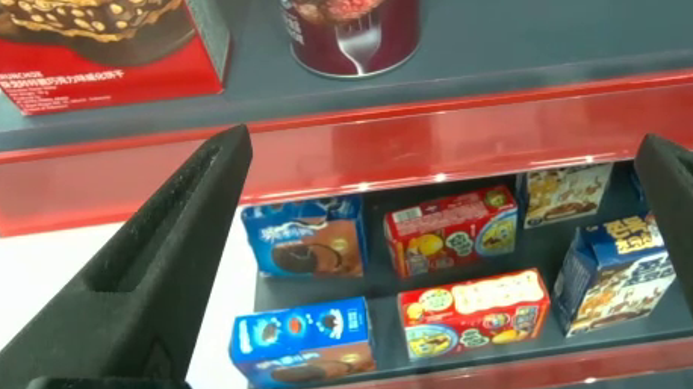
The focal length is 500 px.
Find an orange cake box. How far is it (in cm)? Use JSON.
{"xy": [462, 315], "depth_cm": 44.2}
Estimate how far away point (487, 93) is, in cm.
21.1
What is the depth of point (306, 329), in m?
0.43
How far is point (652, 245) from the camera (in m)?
0.41
